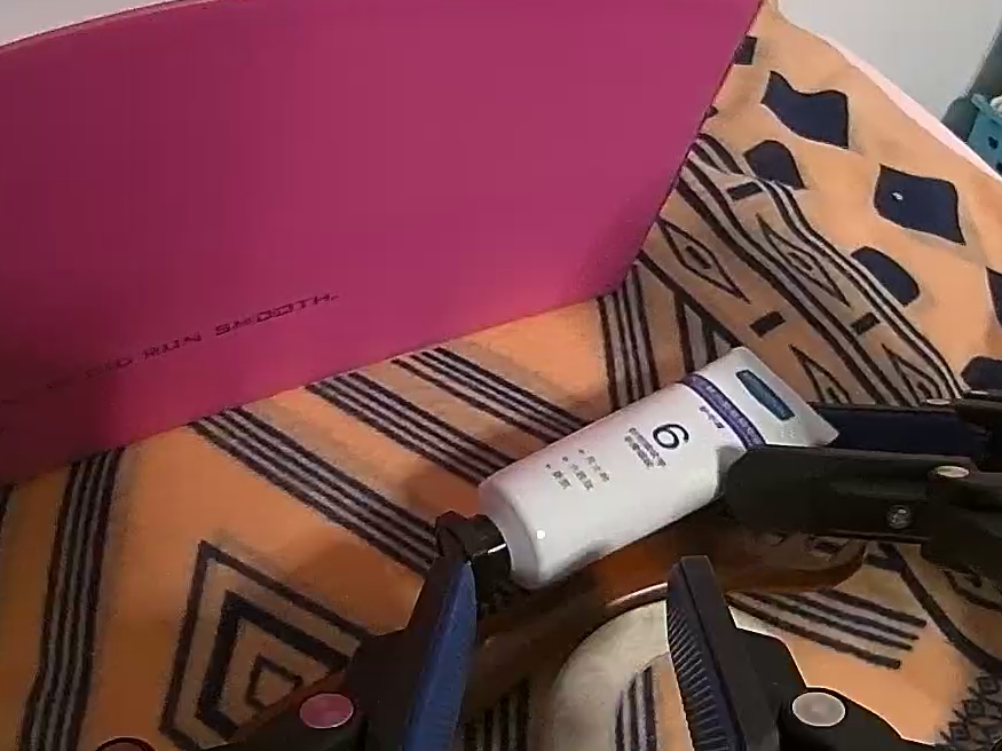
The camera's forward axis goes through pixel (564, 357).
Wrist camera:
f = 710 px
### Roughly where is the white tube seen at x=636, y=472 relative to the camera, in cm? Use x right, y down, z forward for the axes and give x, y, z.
(1.3, 1.5, 14.2)

